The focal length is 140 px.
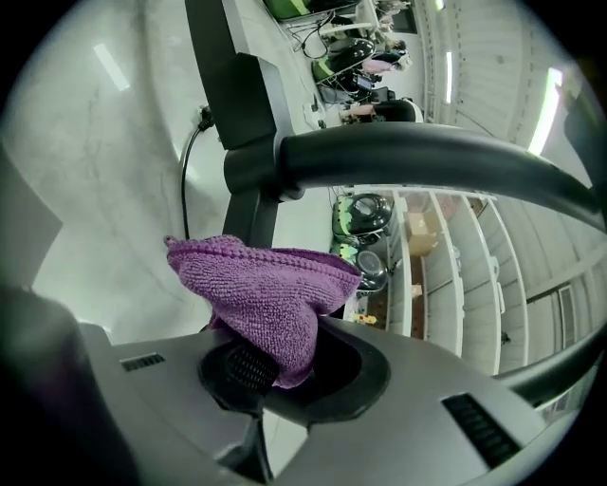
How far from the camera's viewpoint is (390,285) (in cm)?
137.2

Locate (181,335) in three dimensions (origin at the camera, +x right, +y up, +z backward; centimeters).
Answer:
(-16.6, -12.9, -14.5)

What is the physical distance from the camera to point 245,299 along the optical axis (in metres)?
0.062

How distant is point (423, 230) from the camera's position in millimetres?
933

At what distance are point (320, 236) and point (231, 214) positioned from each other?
669 mm

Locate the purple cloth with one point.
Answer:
[262, 284]

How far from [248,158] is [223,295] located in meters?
0.107

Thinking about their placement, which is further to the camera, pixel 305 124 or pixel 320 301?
pixel 305 124

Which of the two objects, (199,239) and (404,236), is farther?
(404,236)

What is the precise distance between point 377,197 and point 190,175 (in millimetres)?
1031

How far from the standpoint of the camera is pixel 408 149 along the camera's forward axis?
0.071 m

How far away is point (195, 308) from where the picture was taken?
0.563ft

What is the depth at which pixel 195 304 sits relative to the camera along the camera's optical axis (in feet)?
0.563

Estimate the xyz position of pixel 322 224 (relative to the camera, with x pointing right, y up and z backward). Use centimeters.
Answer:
(13.2, 10.8, -81.2)

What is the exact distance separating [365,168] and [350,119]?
2.947 metres

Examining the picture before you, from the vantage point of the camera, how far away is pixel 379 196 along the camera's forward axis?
0.903 meters

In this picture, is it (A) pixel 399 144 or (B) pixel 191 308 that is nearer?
(A) pixel 399 144

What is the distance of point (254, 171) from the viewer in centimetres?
10.8
